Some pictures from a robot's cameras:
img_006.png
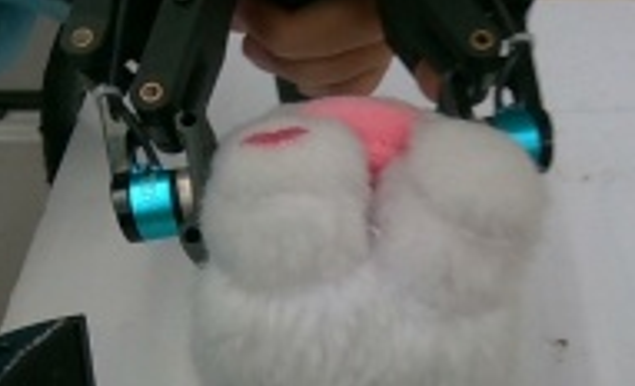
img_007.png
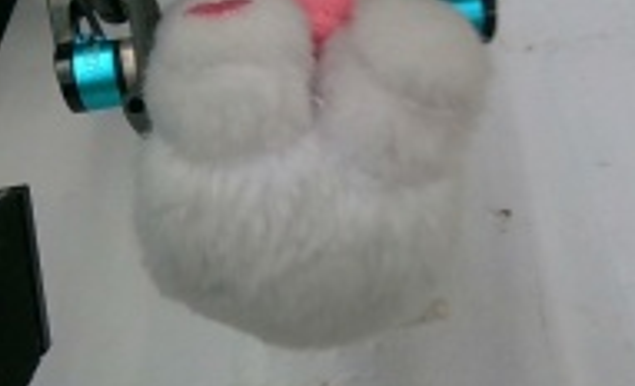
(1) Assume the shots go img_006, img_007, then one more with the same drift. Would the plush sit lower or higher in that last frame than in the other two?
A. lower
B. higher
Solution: B. higher
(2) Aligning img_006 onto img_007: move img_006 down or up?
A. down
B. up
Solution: B. up
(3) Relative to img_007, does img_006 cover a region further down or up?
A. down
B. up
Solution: B. up
